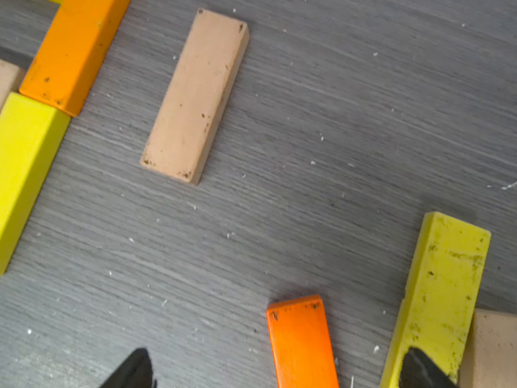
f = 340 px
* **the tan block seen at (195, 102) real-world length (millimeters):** 90
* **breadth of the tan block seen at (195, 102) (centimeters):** 3
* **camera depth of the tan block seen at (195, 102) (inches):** 7
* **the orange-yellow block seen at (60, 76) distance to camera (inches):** 7
